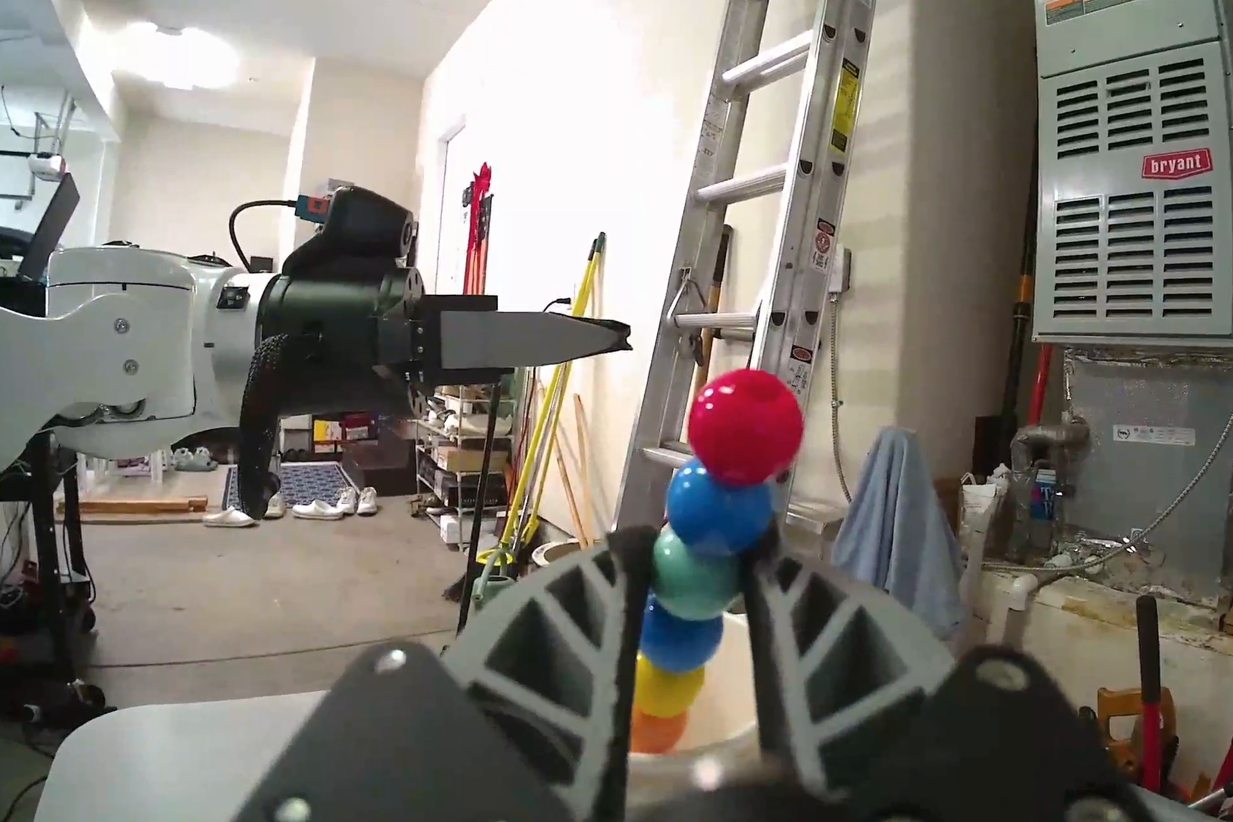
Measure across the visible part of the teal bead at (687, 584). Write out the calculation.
Physical size ≈ 1.2 cm
Opposite edges: (673, 615), (702, 554)
Size in the image = sqrt((702 - 673)^2 + (615 - 554)^2) = 68 px
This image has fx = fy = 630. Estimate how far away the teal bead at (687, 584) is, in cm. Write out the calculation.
Depth = focal length * physical size / size in the image = 630 * 1.2 / 68 = 11.1 cm
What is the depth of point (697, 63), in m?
1.963
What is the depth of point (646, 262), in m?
2.170
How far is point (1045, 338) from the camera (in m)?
1.121
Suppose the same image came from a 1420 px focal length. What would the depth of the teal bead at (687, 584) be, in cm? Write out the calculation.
Depth = focal length * physical size / size in the image = 1420 * 1.2 / 68 = 25.1 cm
